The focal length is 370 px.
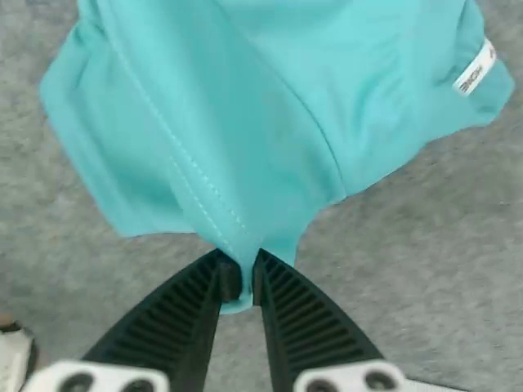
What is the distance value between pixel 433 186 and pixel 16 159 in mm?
245

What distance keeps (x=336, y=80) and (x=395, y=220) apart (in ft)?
0.341

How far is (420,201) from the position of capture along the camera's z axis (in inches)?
9.21

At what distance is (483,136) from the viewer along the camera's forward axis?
22.0cm

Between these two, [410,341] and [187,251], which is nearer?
[187,251]

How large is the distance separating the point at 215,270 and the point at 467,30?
0.165m

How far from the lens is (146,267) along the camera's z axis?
23.8 centimetres

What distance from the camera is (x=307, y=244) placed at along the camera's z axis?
0.240 metres

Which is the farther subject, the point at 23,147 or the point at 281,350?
the point at 23,147

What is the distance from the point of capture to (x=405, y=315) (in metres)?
0.269

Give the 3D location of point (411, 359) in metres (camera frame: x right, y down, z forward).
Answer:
(0.111, 0.127, 0.287)

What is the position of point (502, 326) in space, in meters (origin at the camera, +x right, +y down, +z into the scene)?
(0.176, 0.099, 0.280)

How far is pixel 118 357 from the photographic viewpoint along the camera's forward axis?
79mm

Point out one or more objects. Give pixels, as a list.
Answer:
- white label (474, 73)

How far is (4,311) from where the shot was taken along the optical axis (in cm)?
24.0

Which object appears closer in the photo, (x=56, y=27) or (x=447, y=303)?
(x=56, y=27)

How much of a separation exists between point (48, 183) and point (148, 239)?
0.211 feet

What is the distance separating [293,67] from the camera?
0.179 m
